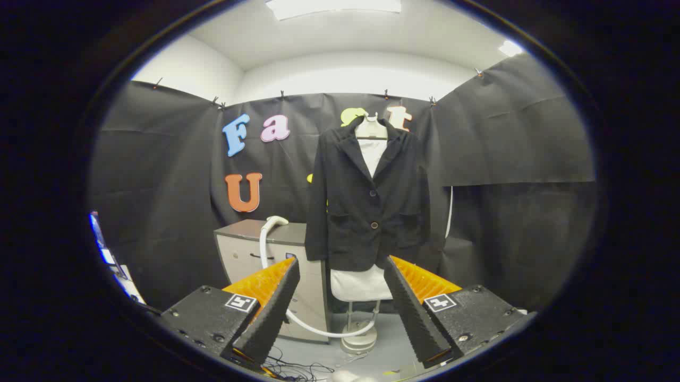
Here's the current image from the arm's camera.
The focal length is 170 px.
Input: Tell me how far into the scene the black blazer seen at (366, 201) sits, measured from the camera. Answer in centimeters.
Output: 61.3 centimeters
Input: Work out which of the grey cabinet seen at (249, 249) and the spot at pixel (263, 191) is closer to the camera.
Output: The grey cabinet seen at (249, 249)
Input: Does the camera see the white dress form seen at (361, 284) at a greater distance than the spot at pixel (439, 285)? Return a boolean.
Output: True
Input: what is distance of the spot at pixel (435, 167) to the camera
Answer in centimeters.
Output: 111.8 centimeters
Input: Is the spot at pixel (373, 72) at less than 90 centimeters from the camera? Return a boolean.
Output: False
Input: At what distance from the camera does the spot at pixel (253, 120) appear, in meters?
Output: 1.049 meters
